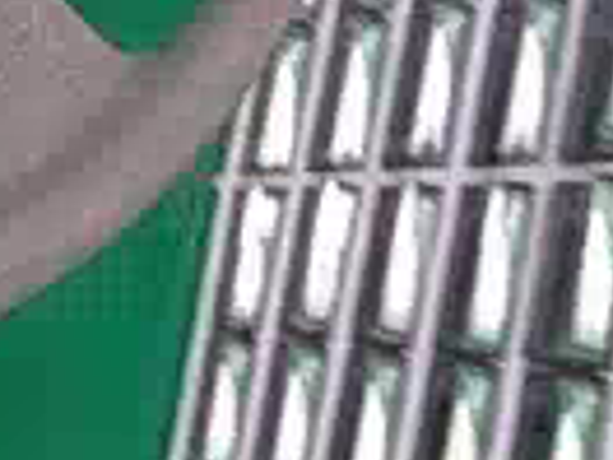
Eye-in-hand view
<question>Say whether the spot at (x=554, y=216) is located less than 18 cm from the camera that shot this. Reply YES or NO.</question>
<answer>NO</answer>
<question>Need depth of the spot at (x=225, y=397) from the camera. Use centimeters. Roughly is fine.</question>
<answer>50 cm.</answer>
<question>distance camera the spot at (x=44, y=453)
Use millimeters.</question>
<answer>That's 455 mm.</answer>
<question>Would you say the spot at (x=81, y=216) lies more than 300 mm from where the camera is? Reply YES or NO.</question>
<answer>NO</answer>
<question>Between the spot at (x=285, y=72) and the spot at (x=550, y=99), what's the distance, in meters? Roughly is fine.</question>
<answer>Roughly 0.14 m.</answer>
